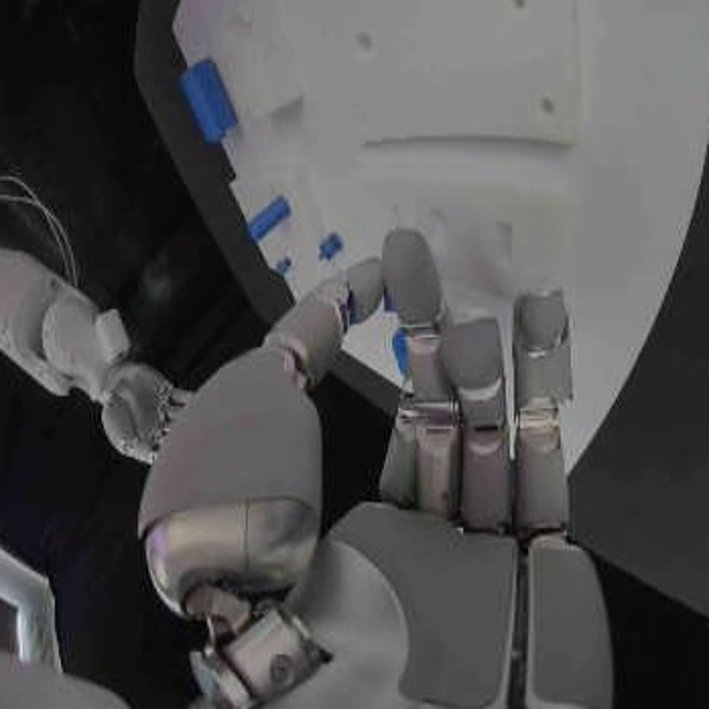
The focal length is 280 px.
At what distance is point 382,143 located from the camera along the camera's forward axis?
135 millimetres

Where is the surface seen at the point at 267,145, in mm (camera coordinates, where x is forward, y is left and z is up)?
(212, 78, 145)

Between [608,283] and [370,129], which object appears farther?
[370,129]

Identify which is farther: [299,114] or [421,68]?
[299,114]

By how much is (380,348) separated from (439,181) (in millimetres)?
196

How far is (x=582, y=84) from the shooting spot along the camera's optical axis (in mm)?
55

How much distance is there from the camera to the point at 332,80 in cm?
12.6

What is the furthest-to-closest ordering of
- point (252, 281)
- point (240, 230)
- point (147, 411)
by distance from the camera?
point (252, 281), point (240, 230), point (147, 411)

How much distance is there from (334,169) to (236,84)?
0.384 feet

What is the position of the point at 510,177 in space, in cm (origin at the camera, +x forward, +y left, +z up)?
(9.6, -6.5, 5.9)

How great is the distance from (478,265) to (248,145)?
23.1 centimetres

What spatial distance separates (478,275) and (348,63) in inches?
4.43

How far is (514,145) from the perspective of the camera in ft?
0.29

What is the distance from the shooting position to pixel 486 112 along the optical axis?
3.33 inches

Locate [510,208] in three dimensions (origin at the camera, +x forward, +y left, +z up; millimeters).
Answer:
(102, -66, 50)

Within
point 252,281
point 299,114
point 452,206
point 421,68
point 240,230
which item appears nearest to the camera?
point 421,68

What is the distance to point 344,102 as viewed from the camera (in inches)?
5.24

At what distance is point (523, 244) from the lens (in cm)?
10.8

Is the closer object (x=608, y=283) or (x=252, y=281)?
(x=608, y=283)

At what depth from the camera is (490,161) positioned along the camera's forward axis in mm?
101

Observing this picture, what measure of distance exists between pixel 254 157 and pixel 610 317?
29.6cm

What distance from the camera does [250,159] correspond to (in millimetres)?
245

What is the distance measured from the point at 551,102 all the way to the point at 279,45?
15.0cm
